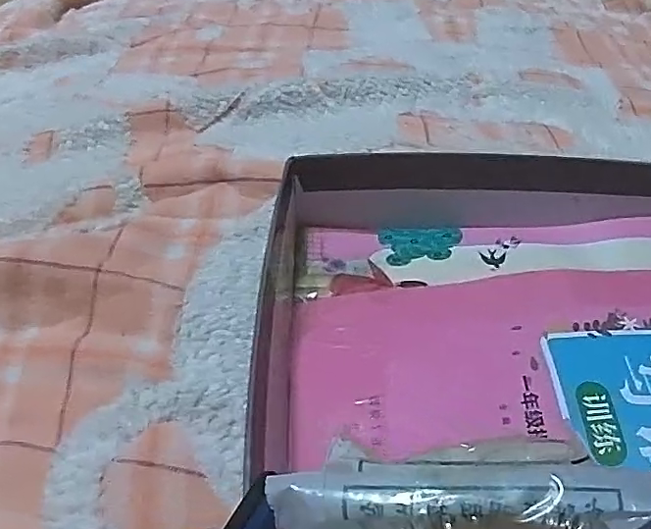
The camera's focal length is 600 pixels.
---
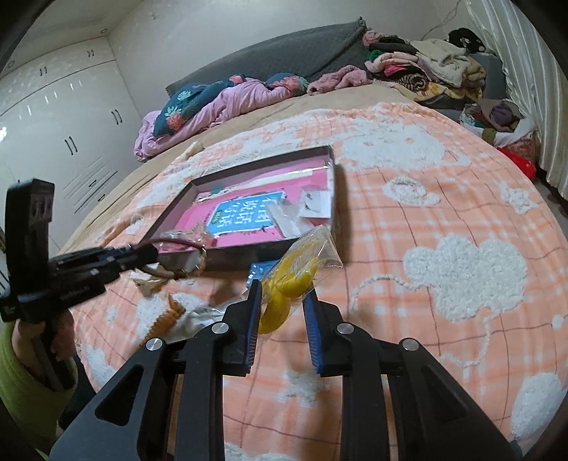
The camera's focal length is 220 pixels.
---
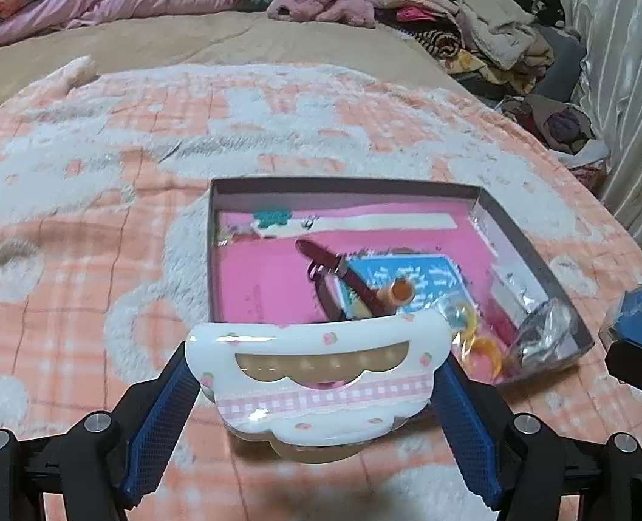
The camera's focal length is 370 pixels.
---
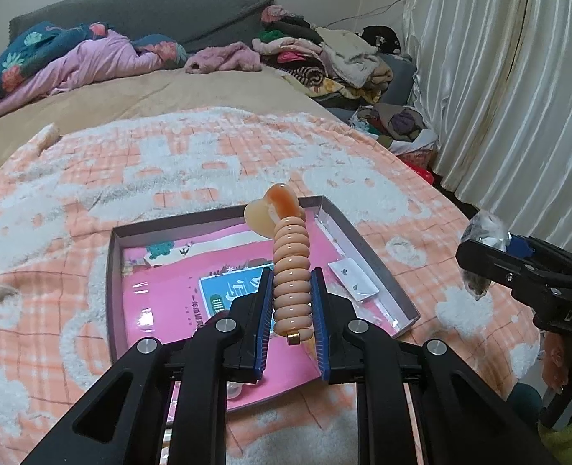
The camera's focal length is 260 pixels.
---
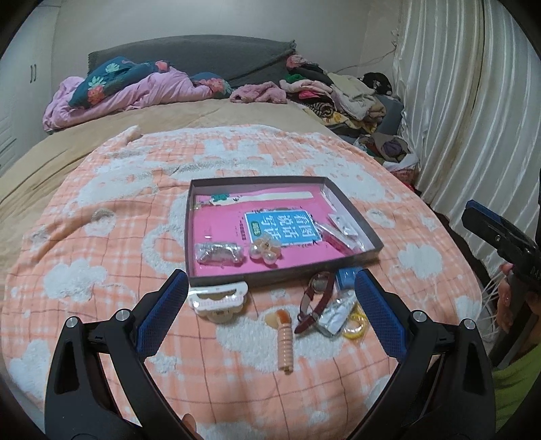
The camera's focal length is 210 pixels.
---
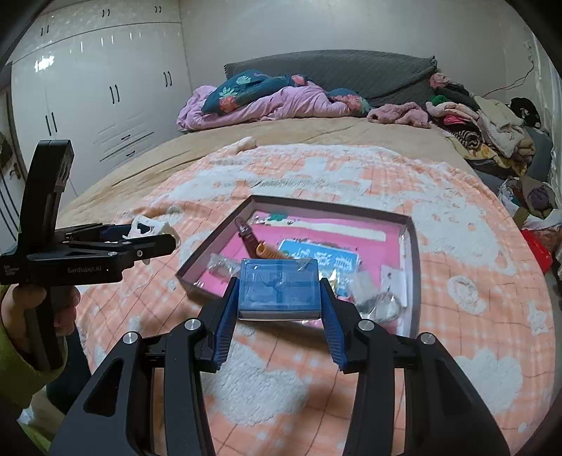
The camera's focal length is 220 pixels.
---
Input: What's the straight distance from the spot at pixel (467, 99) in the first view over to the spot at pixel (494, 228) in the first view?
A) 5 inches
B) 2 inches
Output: A) 5 inches
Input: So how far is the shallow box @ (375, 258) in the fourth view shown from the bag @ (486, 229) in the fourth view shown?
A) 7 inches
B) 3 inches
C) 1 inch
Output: A) 7 inches
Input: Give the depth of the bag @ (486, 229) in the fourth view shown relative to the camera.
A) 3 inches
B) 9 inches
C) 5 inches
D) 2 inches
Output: C) 5 inches
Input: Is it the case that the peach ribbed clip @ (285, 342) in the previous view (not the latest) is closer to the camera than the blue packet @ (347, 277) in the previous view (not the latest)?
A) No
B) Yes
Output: B) Yes
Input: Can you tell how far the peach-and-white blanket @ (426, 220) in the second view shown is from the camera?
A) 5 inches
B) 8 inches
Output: B) 8 inches
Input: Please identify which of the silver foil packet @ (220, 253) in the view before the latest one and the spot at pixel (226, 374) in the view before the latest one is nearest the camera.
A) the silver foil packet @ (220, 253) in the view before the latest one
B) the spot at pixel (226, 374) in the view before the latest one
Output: B) the spot at pixel (226, 374) in the view before the latest one
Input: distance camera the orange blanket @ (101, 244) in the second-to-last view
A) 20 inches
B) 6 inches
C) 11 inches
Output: C) 11 inches
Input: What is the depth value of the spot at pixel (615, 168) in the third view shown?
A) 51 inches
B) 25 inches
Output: A) 51 inches
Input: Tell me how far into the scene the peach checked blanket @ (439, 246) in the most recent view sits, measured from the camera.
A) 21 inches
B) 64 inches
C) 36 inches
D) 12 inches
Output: D) 12 inches
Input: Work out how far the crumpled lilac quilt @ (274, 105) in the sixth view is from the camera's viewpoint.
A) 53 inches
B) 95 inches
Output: A) 53 inches
